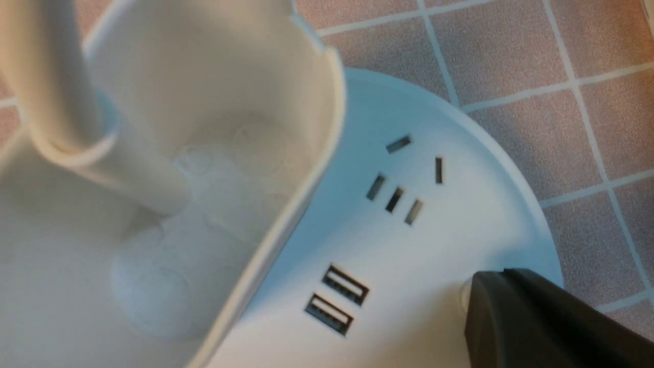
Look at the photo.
Q1. The spot at pixel (626, 292) is less than 10 cm from camera, true?
(A) Yes
(B) No
A1. (B) No

Q2. What depth does the camera see the spot at pixel (379, 106) at?
(A) 8 cm
(B) 14 cm
(C) 24 cm
A2. (B) 14 cm

Q3. When you look at this photo, can you tell me which of the two, the spot at pixel (370, 158) or the spot at pixel (616, 160), is positioned farther away from the camera that took it?
(A) the spot at pixel (370, 158)
(B) the spot at pixel (616, 160)
A3. (B) the spot at pixel (616, 160)

Q4. Let me know whether the spot at pixel (522, 249) is farther from the camera than 20 cm.
(A) Yes
(B) No
A4. (B) No

Q5. From the camera, how far is the spot at pixel (495, 227)?
(A) 19 cm
(B) 10 cm
(C) 7 cm
(D) 13 cm
A5. (D) 13 cm

Q6. Is the spot at pixel (570, 174) in excess of 7 cm from the lens?
(A) Yes
(B) No
A6. (A) Yes

